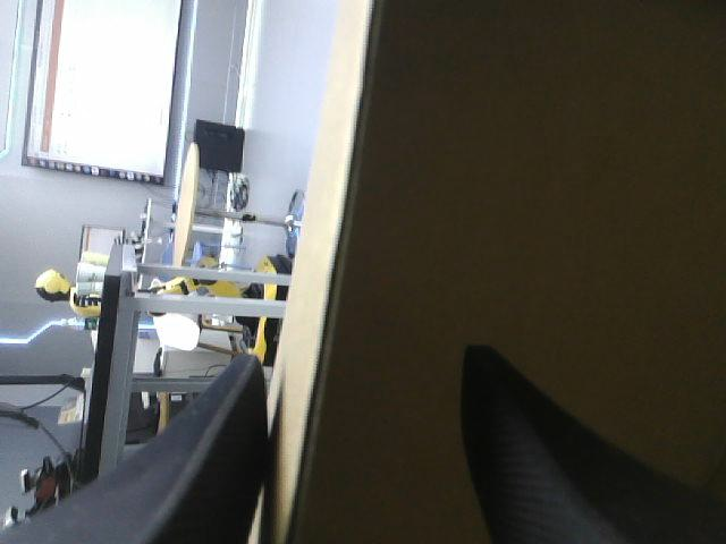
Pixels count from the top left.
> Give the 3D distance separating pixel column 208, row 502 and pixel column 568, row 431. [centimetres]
The direct distance between pixel column 208, row 502 and pixel column 568, row 431 works out to 5.2 cm.
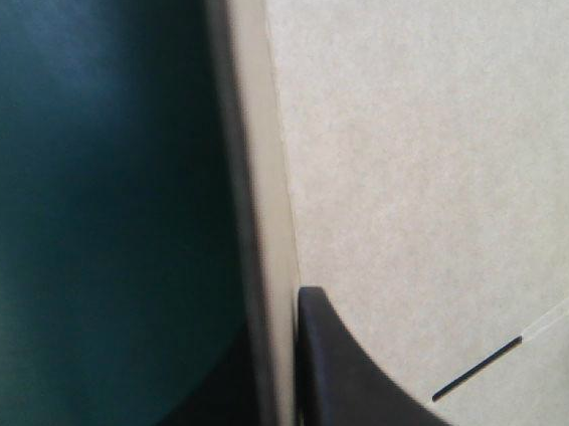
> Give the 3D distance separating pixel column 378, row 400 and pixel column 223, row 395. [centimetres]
The direct distance between pixel column 378, row 400 and pixel column 223, row 395 works out to 2.3 cm.
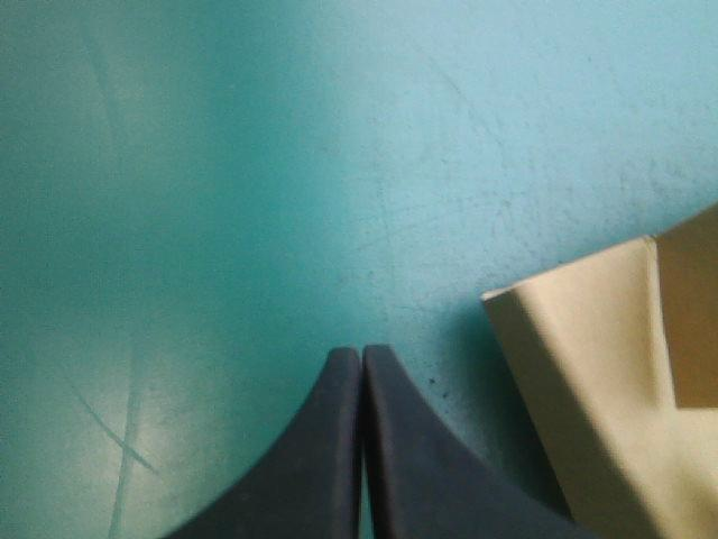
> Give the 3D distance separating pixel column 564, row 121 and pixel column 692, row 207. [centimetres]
The direct distance between pixel column 564, row 121 and pixel column 692, row 207 works out to 8.7 cm.
